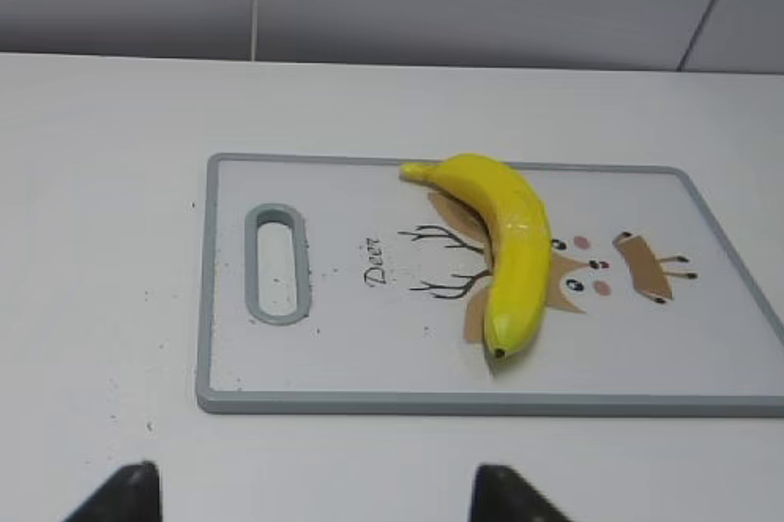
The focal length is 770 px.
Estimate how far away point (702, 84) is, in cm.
68.9
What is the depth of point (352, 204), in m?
0.53
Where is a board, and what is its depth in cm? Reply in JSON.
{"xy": [330, 354], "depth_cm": 44.5}
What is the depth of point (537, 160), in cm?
59.2
